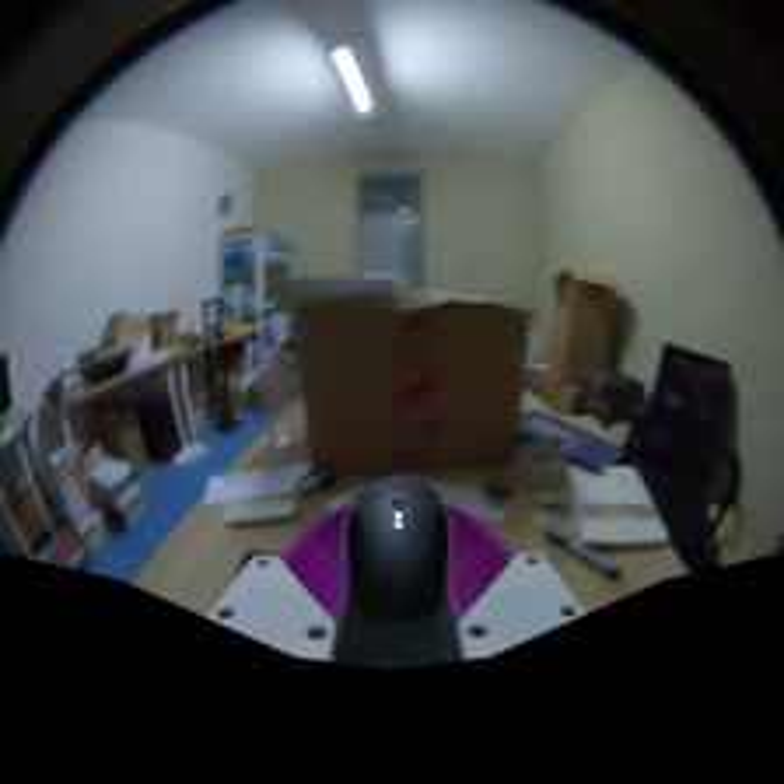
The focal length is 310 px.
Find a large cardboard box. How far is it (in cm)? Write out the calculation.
Location: (425, 383)
Opposite edges: (306, 390), (522, 379)
Size in the image = sqrt((522 - 306)^2 + (390 - 379)^2) = 216 px
True size: about 38.5 cm
Distance = focal length * true size / size in the image = 310 * 38.5 / 216 = 55.3 cm
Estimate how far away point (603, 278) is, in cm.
155.4
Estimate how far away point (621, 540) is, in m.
0.309
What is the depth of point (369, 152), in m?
3.125
